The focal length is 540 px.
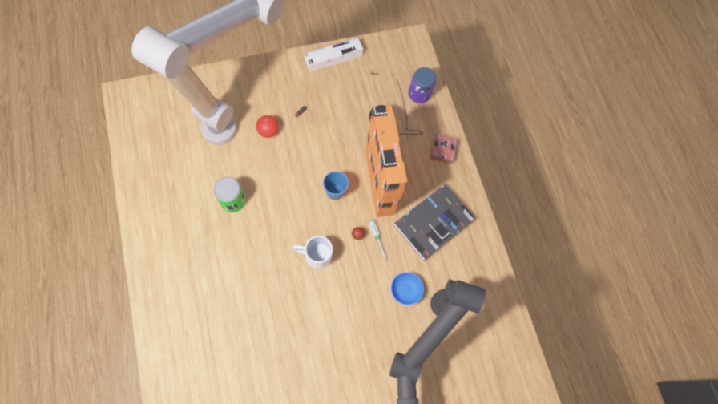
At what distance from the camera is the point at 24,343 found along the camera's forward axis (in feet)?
6.883

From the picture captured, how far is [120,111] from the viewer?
65.61 inches

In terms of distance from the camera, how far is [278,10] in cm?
133.7

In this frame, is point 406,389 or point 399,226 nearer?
point 406,389

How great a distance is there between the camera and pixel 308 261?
1.520 metres

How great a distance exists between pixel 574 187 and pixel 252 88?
1.559 meters

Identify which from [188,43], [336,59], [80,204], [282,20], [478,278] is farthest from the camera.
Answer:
[282,20]

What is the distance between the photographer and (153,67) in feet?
3.827

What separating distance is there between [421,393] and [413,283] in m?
0.299

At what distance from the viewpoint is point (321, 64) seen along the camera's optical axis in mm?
1744

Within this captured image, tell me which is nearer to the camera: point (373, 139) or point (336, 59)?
point (373, 139)

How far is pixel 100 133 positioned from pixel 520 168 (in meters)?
1.915

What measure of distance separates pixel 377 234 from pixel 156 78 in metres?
0.865

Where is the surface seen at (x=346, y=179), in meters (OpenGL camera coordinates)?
(-0.036, 0.064, -1.557)

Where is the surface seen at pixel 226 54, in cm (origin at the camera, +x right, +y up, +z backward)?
(-63.9, 71.2, -258.4)

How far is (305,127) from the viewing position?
1.689 metres

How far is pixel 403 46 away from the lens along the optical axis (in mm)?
1812
